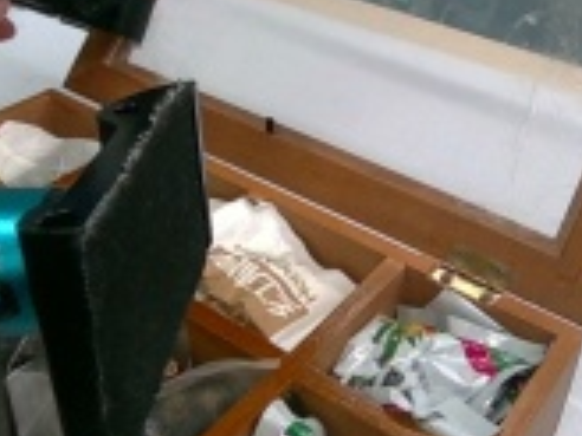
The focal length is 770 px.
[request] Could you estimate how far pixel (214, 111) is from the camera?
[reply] 32.9 centimetres
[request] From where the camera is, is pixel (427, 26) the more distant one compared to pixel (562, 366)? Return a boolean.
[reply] true
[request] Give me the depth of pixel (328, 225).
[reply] 28.3 centimetres
